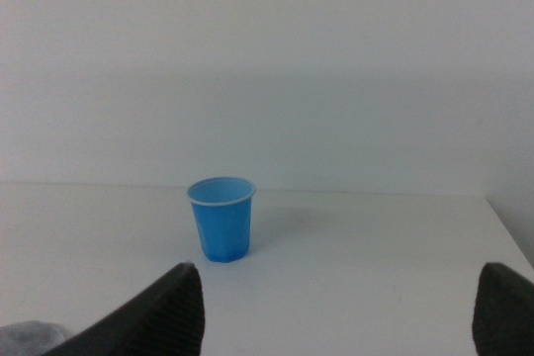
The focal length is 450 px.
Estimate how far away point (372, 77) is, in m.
0.596
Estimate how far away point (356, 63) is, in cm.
59.0
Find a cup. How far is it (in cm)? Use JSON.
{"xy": [221, 194], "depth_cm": 50.9}
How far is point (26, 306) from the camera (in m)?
0.411
